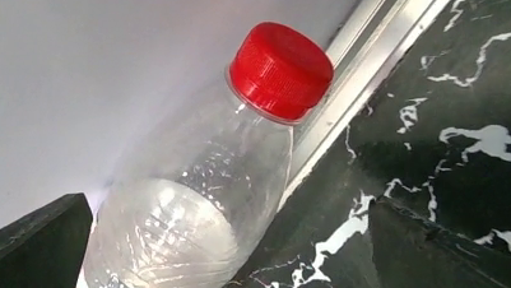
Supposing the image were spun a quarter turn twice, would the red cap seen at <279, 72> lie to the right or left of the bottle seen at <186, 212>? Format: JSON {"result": "left"}
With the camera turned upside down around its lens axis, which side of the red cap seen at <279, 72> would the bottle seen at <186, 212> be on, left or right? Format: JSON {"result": "right"}
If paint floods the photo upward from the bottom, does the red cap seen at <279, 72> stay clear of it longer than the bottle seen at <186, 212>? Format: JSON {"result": "yes"}
